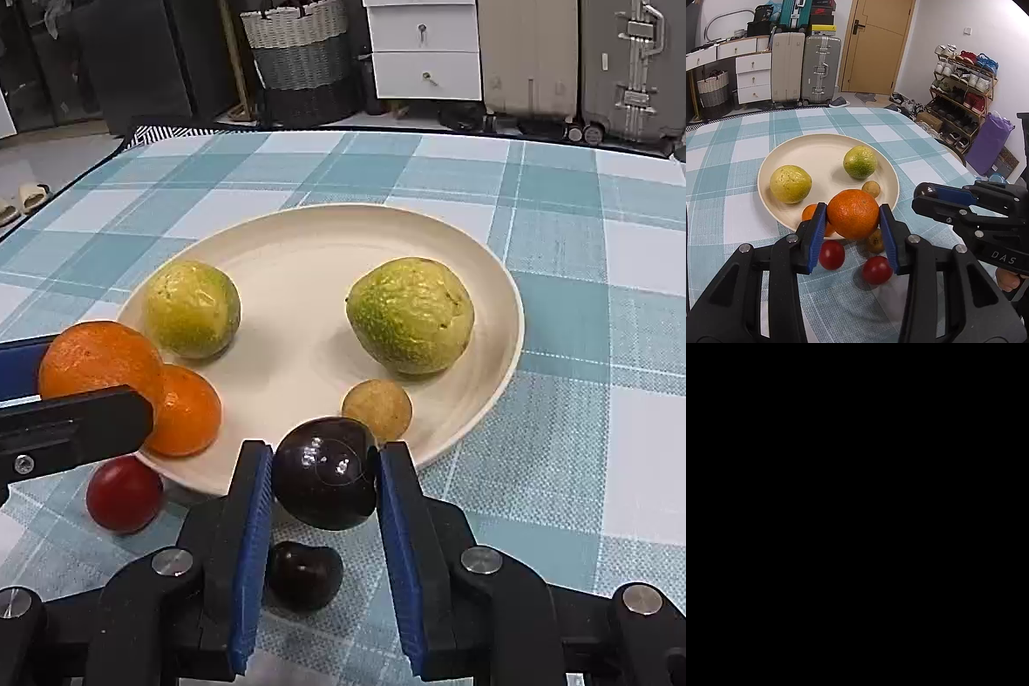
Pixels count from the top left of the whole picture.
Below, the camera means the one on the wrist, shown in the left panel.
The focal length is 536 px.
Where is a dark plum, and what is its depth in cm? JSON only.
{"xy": [325, 485], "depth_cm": 12.0}
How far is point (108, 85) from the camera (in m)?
1.970
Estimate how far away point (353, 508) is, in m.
0.120
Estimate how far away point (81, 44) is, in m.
1.866
